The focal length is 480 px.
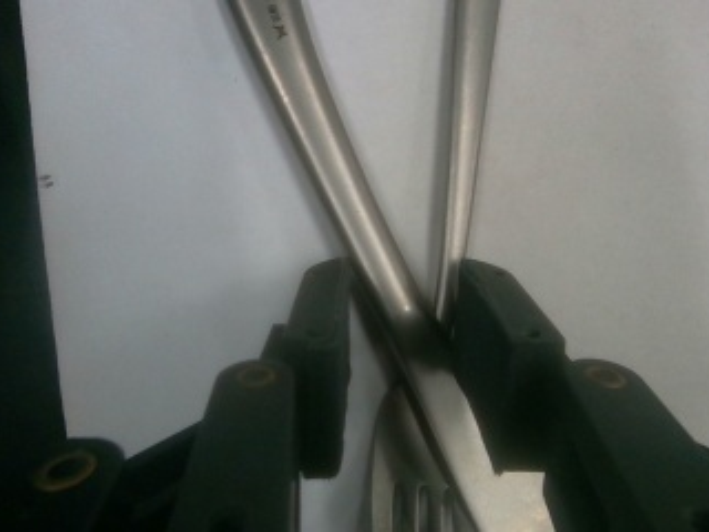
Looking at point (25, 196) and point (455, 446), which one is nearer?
point (455, 446)

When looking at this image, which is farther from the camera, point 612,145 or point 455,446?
point 612,145

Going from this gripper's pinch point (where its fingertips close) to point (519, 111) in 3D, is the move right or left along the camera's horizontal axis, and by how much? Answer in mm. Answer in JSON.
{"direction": "right", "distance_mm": 31}

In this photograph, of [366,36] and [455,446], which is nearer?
[455,446]

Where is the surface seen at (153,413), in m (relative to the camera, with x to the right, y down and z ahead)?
(-0.044, 0.032, 0.106)

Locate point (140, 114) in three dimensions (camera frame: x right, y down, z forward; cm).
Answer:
(-4.8, -3.4, 10.9)

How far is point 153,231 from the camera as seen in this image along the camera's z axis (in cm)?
10.8

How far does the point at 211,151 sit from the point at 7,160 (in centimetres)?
4.4

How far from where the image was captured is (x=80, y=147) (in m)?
0.108

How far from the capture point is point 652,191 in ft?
0.402

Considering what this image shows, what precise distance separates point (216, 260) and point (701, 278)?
0.399 feet

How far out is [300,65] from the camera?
9.6 cm

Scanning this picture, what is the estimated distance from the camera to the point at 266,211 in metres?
0.111

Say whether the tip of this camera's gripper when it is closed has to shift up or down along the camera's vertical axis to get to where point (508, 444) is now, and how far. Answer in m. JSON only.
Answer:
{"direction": "down", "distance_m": 0.019}

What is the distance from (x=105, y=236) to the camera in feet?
0.351

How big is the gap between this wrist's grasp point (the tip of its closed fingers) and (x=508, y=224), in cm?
3.3

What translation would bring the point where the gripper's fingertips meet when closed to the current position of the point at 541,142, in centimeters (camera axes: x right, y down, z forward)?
(3.7, -3.7, 0.8)

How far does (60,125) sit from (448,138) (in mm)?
89

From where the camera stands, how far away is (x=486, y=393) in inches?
2.95

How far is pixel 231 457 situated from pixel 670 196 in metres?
0.125

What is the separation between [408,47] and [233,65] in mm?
42

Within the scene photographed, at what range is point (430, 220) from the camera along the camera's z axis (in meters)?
0.104

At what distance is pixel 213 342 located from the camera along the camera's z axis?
108mm

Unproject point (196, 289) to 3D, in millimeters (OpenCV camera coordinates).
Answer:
(-35, 5, 108)

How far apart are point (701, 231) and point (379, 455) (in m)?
0.102
